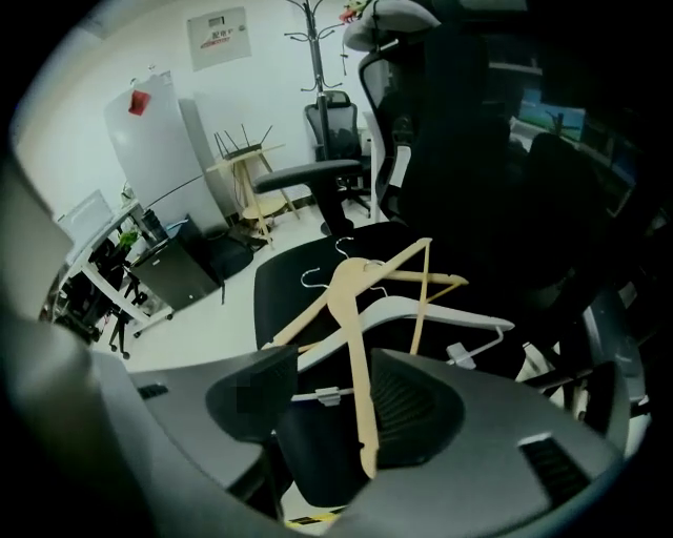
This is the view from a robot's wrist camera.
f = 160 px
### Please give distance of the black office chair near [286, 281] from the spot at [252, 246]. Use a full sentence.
Between the black office chair near [286, 281] and the spot at [252, 246], the distance is 1075mm.

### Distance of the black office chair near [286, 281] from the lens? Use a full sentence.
Measured from the camera, the black office chair near [286, 281] is 327mm away.

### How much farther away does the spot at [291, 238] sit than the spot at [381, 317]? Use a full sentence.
Taking the spot at [381, 317] as the reference, the spot at [291, 238] is farther away by 1122mm.

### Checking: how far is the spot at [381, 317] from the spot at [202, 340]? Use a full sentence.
The distance separating the spot at [381, 317] and the spot at [202, 340] is roughly 1095mm.

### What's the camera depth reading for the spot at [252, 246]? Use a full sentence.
The estimated depth of the spot at [252, 246] from the camera is 1214mm.

